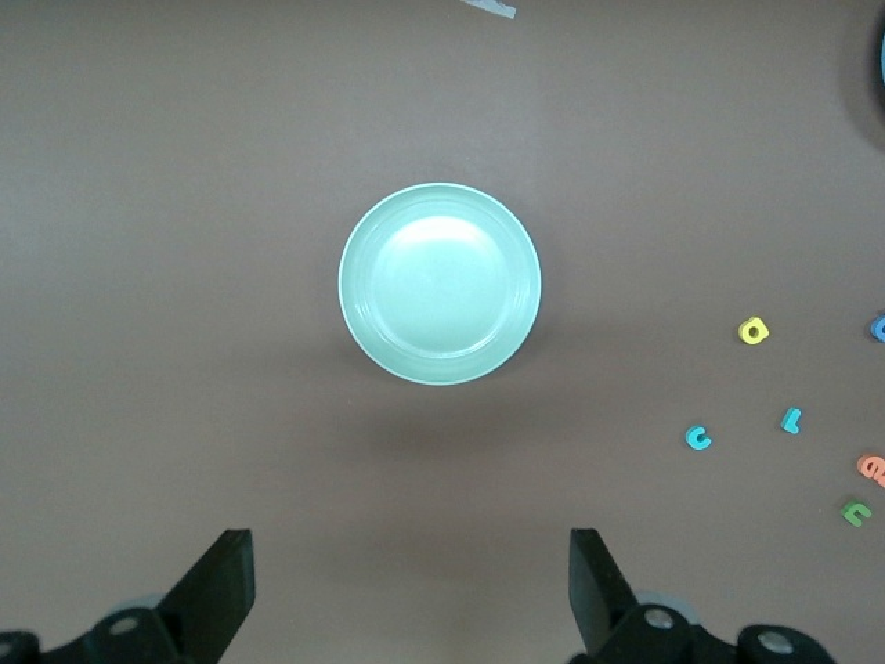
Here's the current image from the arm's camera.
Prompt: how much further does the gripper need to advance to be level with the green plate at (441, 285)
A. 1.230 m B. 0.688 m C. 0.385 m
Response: C

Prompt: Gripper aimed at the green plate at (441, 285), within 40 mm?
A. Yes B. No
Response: B

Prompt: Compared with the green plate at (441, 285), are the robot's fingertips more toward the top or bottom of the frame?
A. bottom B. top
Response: A

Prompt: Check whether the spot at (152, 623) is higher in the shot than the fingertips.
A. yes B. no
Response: B

